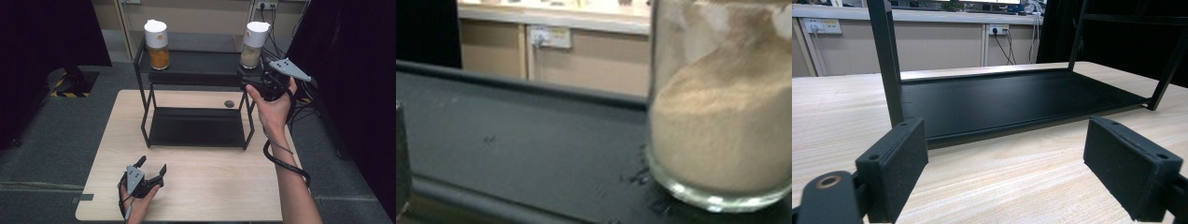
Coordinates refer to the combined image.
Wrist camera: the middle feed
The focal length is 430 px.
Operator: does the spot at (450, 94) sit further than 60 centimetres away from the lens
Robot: no
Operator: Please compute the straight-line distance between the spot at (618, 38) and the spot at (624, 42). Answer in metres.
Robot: About 0.025 metres apart.
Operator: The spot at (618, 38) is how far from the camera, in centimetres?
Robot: Roughly 150.4 centimetres from the viewpoint.
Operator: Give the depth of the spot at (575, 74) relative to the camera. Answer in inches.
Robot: Estimated at 64.5 inches.
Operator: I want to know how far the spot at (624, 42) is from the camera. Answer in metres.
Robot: Maybe 1.500 metres.
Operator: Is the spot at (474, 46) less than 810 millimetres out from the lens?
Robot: no
